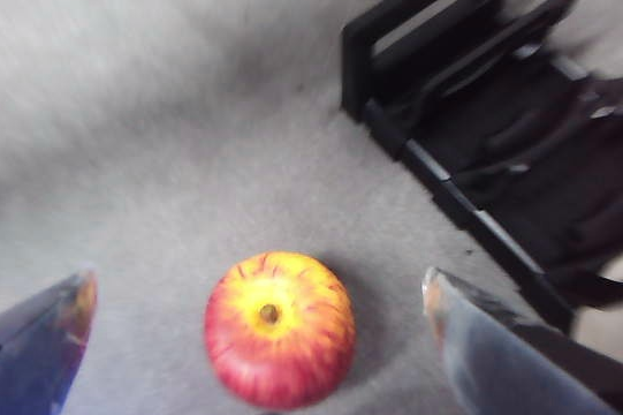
Q: how much further does the gripper need to advance to be level with the apple
Answer in millimeters.
A: Approximately 68mm.
Q: Wrist camera view: which way, up or down, to aim the gripper at the apple?
A: Down.
